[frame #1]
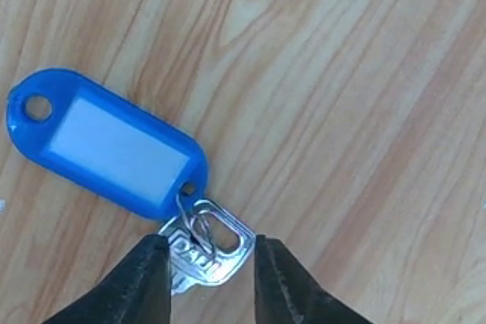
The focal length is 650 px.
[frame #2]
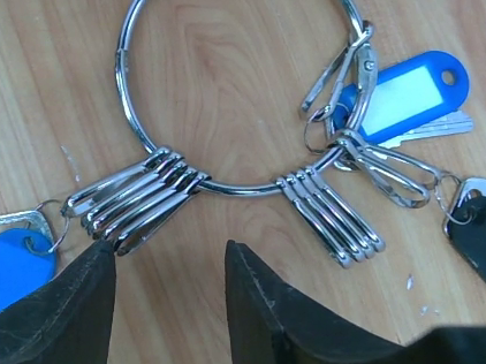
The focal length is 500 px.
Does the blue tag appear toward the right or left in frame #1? left
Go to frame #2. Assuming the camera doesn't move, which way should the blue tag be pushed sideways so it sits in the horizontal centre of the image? left
